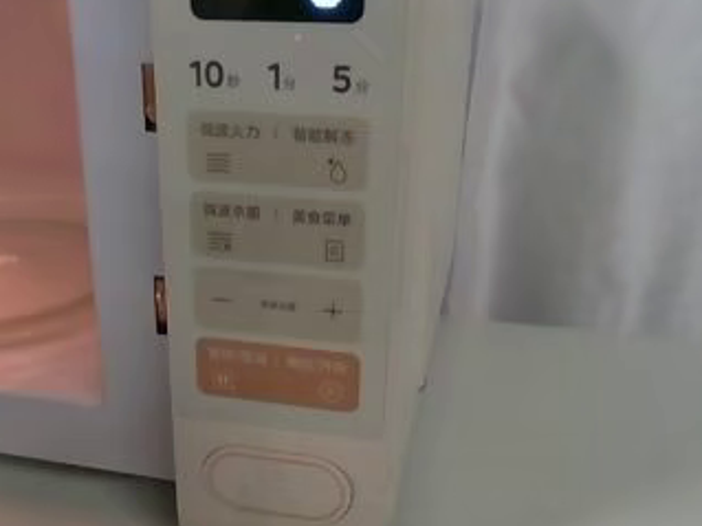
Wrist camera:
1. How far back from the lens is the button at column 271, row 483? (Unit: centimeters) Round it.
32 centimeters
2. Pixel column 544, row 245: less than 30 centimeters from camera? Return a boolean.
false
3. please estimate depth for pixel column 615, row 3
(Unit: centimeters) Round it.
57 centimeters
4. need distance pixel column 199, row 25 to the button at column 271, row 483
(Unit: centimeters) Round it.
16 centimeters
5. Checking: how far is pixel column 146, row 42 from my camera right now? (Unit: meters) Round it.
0.27 meters
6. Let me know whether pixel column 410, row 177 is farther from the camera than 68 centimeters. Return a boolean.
false
